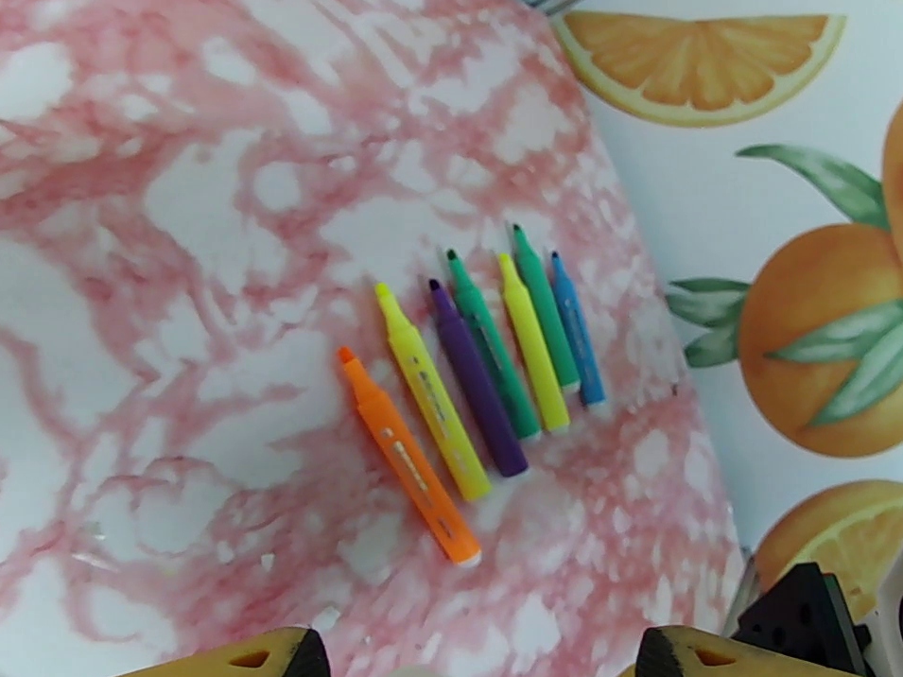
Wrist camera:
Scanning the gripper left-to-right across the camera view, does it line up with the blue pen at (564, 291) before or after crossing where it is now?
after
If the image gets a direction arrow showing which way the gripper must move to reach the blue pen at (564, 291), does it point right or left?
right
